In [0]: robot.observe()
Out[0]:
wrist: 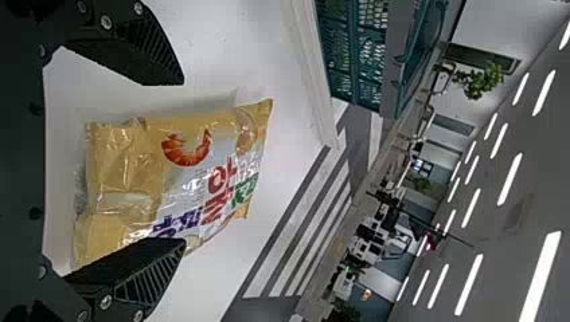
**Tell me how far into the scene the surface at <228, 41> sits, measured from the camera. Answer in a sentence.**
The distance between the lens and the surface at <228, 41> is 33 cm.

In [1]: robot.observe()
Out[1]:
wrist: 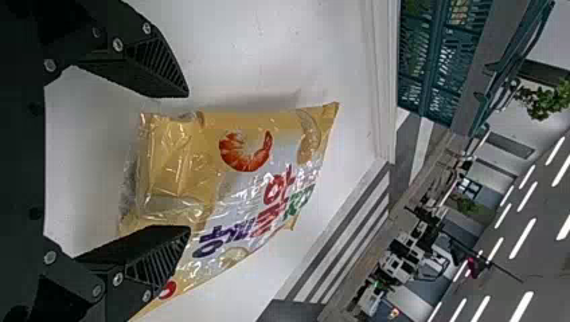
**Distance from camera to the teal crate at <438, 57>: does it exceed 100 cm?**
no

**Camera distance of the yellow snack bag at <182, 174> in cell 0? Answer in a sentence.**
The yellow snack bag at <182, 174> in cell 0 lies at roughly 27 cm from the camera.

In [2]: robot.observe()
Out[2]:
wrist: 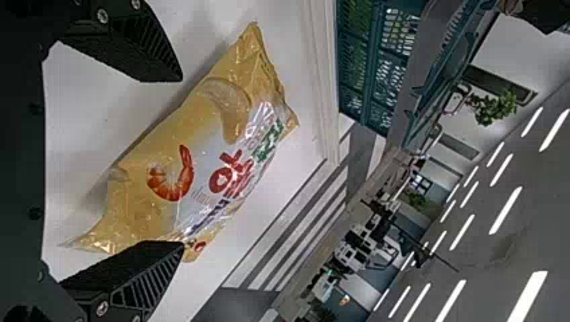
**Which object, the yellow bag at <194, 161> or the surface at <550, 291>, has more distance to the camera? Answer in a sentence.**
Looking at the yellow bag at <194, 161> and the surface at <550, 291>, the one further back is the surface at <550, 291>.

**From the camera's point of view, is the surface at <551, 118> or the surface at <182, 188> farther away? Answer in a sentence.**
From the camera's viewpoint, the farther of the surface at <182, 188> and the surface at <551, 118> is the surface at <551, 118>.

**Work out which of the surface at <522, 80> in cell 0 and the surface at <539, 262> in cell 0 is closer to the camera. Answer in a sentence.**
Looking at the surface at <522, 80> in cell 0 and the surface at <539, 262> in cell 0, the camera sits closer to the surface at <539, 262> in cell 0.

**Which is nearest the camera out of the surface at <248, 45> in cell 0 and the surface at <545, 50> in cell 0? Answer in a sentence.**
Looking at the surface at <248, 45> in cell 0 and the surface at <545, 50> in cell 0, the camera sits closer to the surface at <248, 45> in cell 0.

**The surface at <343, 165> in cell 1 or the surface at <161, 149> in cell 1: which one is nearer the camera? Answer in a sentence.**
The nearer to the camera, of the surface at <343, 165> in cell 1 and the surface at <161, 149> in cell 1, is the surface at <161, 149> in cell 1.

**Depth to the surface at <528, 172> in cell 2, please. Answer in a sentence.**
The distance between the lens and the surface at <528, 172> in cell 2 is 647 cm.

